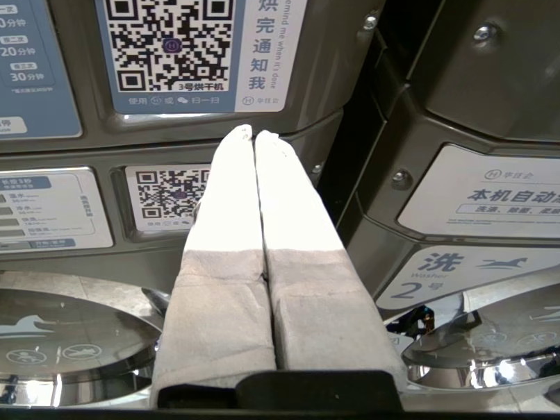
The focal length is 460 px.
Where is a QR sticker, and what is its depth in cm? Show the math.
Position in the image: (169, 26)
Opposite edges: (110, 42), (233, 42)
Span in the image = 233 − 110 = 123 px
True span ≈ 6.1 cm
Depth = focal length × true span / span in the image = 460 × 6.1 / 123 = 22.8 cm
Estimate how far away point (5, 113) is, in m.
0.251
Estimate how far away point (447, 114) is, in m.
0.298
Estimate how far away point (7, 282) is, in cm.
43.7
